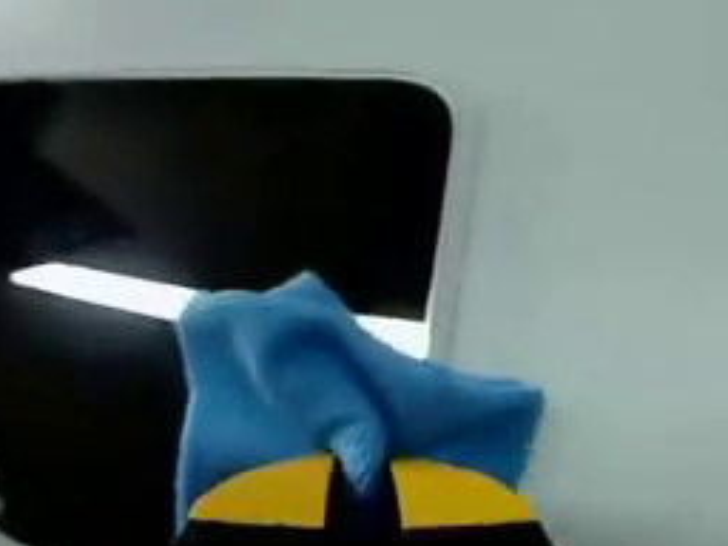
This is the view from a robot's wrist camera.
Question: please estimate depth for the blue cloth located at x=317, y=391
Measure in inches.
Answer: ~4.6 in

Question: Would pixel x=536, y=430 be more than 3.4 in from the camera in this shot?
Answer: yes

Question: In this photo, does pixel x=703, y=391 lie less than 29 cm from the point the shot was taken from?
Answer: yes

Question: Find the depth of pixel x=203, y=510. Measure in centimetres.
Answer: ~9.0 cm

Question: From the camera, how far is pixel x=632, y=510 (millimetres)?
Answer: ~127 mm

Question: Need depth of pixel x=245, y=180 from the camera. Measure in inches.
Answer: ~6.6 in

